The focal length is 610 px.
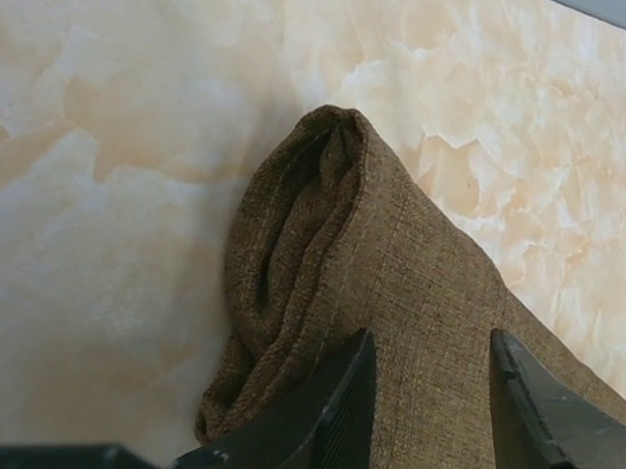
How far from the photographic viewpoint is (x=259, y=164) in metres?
0.159

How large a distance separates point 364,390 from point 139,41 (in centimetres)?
8.8

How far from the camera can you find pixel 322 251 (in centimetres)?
14.1

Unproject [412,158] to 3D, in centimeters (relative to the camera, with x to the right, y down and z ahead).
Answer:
(3.4, -2.5, 20.0)

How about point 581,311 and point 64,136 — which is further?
point 581,311

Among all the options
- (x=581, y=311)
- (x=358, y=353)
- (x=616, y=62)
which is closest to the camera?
(x=358, y=353)

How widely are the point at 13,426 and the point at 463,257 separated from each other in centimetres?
11.6

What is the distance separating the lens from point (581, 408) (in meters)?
0.088

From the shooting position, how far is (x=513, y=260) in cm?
23.8

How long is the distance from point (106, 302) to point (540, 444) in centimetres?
9.2

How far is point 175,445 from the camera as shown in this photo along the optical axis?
0.452 feet

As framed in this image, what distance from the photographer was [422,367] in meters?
0.164

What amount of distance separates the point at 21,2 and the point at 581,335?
258 mm

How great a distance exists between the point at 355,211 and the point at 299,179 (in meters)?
0.023

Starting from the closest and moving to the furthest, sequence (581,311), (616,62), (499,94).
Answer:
(499,94) < (581,311) < (616,62)

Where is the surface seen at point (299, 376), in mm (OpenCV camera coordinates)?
(-2, 31, 132)

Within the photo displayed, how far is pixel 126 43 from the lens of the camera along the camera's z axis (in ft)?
0.455

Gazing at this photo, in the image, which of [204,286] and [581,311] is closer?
[204,286]

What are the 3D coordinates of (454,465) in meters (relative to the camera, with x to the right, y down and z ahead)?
(0.042, 0.069, 0.172)

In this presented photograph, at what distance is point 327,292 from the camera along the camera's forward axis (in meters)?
0.136

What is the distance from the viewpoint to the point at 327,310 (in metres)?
0.137

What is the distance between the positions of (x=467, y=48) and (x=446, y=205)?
6.4 cm

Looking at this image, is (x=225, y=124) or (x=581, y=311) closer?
(x=225, y=124)
